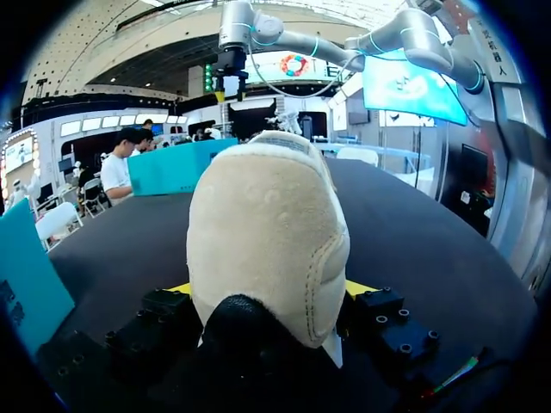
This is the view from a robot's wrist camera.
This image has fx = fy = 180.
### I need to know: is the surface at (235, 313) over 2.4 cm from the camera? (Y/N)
Y

